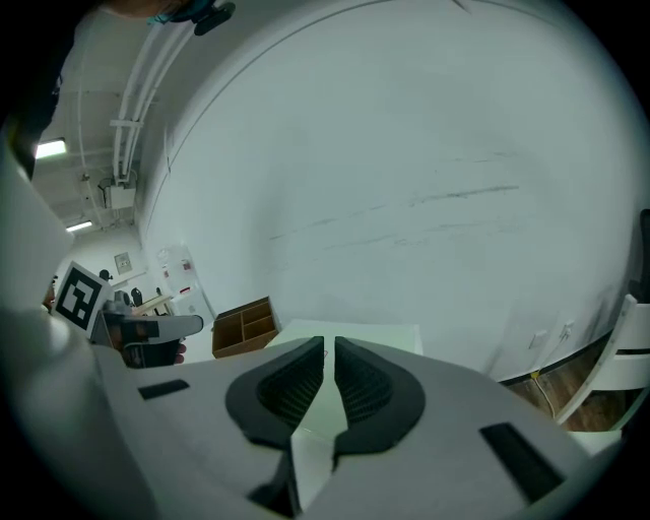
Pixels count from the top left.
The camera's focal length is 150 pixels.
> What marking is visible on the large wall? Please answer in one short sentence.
The wall bears dark, roughly horizontal scuff marks.
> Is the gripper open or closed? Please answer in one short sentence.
The gripper is open, with a gap visible between its two black fingers.
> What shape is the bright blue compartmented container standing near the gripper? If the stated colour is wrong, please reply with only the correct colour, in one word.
Brown
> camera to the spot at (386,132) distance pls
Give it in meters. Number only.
0.407
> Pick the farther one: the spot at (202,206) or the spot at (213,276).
spot at (213,276)
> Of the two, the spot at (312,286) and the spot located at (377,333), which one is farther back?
spot at (312,286)
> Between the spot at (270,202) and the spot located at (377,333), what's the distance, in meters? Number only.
0.663
